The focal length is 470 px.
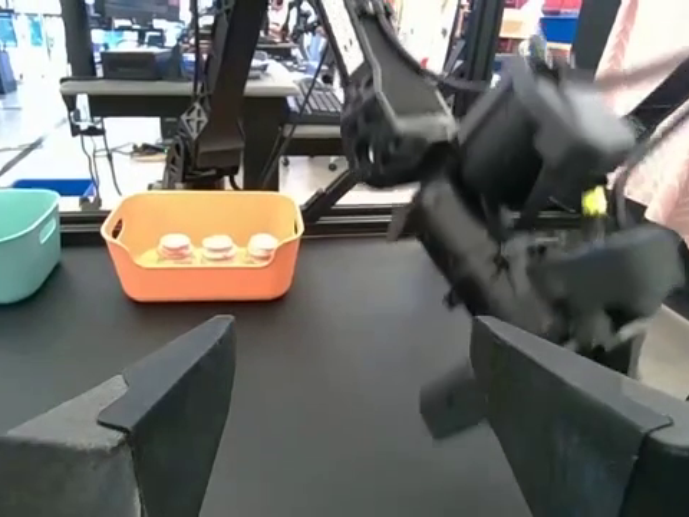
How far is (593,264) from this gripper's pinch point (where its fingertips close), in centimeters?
17.5

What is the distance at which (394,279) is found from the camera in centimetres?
57.3

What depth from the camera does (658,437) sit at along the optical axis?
0.195ft

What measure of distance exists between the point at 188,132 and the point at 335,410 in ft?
1.217

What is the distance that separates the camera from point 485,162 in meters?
0.264

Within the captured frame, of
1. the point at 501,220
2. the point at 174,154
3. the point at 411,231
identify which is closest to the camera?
the point at 501,220

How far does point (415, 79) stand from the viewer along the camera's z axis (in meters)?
0.332

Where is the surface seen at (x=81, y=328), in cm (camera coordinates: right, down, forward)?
(-25.5, 6.7, 43.0)

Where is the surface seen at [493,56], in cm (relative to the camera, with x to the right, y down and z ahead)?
(19.0, -26.0, 61.5)

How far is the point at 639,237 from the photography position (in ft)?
0.756

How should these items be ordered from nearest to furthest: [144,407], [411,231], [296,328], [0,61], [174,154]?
[144,407] < [411,231] < [296,328] < [174,154] < [0,61]

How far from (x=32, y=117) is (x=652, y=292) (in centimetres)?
479.4

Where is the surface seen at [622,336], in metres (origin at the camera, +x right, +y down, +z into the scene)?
(0.144, 0.041, 0.251)

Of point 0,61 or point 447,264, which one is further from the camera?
point 0,61

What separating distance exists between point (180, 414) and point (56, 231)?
534mm

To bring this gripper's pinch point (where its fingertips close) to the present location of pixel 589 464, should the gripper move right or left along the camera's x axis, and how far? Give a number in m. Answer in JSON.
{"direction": "right", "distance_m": 0.034}

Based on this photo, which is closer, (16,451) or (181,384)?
(16,451)

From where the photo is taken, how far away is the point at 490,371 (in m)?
0.098

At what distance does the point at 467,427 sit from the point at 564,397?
0.543 feet

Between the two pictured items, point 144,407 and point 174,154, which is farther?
point 174,154

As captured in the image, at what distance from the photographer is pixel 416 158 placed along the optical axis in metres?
0.296

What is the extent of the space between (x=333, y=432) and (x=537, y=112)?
10.09 inches

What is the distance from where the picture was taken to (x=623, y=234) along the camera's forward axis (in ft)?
0.778

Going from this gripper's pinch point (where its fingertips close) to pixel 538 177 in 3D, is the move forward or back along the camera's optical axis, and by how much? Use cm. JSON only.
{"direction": "forward", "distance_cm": 14.8}

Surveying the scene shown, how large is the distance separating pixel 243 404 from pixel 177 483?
12.20 inches

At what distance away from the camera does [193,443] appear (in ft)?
0.259

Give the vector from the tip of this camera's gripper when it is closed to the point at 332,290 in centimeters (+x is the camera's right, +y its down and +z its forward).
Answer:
(-1.7, 1.7, 42.6)
